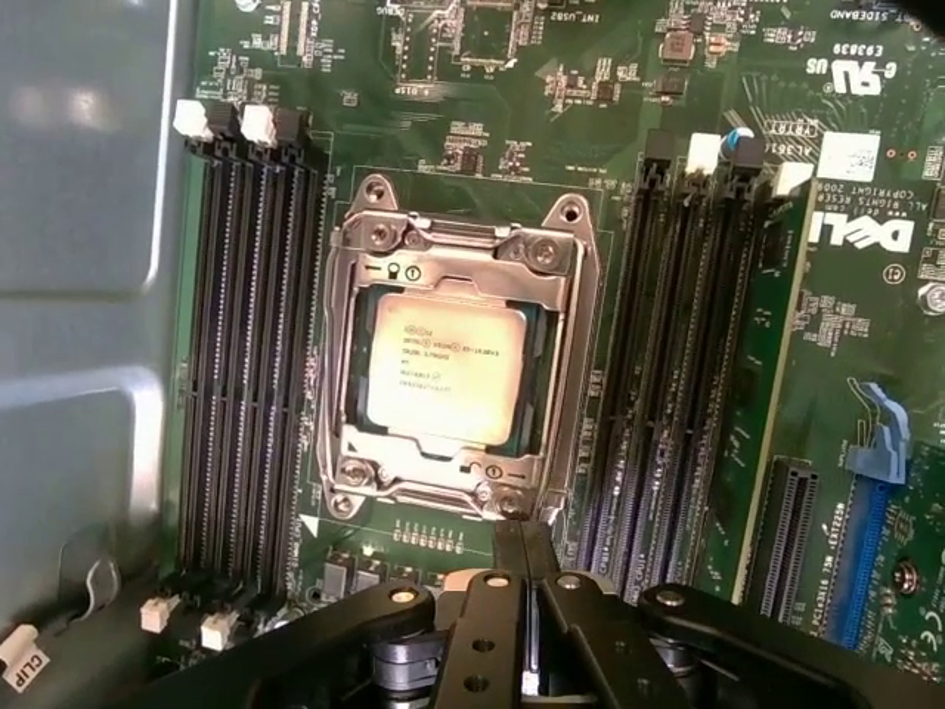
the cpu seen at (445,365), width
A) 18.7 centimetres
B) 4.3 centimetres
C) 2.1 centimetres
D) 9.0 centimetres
B)
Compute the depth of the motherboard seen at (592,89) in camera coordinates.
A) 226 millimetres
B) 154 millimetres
B)
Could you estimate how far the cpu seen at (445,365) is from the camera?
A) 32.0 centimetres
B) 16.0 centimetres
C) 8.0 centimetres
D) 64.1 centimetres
B)
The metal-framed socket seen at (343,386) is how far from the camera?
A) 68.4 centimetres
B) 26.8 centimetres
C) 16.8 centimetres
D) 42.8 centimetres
C)
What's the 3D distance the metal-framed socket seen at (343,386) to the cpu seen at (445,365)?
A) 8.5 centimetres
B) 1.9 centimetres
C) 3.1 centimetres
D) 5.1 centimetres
C)
